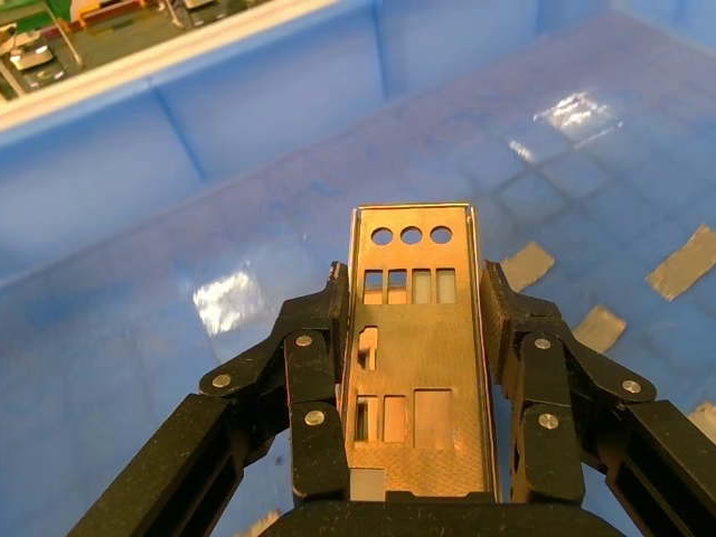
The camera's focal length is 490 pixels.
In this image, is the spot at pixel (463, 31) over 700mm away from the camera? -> No
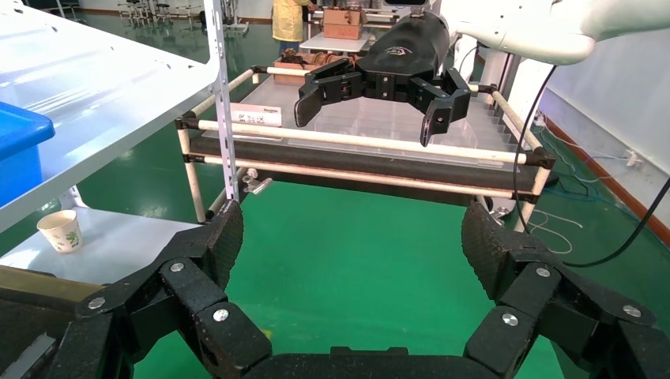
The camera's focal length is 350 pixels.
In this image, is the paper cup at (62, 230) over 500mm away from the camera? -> Yes
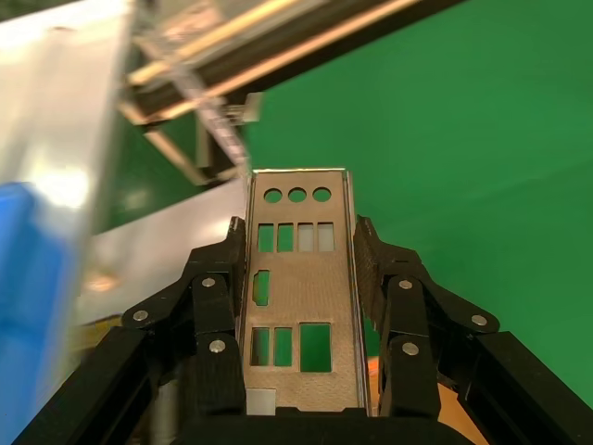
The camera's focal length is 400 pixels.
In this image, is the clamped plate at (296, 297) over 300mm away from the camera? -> No
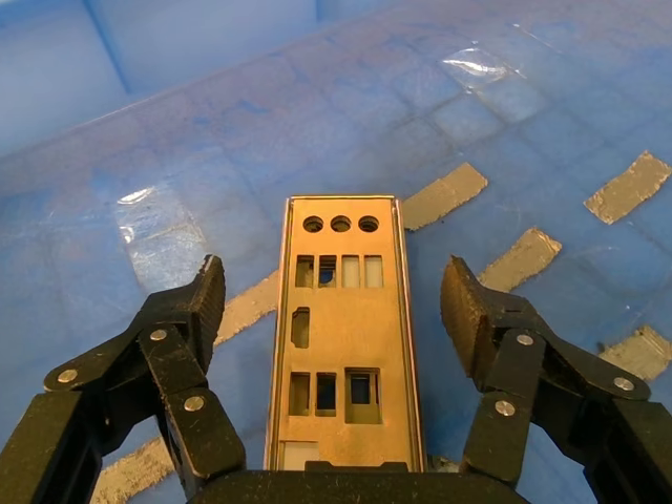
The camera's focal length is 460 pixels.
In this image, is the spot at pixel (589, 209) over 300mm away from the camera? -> No
